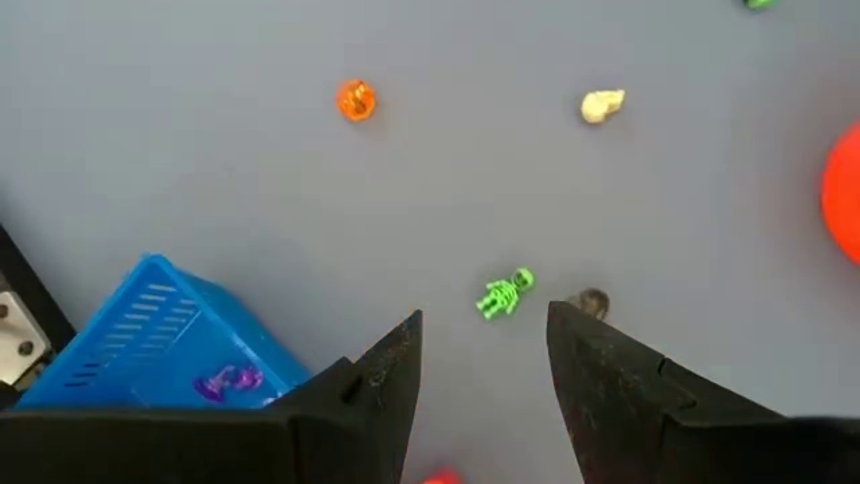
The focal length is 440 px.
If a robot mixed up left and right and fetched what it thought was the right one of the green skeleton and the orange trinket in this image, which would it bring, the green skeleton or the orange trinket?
The orange trinket.

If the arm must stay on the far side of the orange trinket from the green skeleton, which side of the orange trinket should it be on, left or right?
Left.

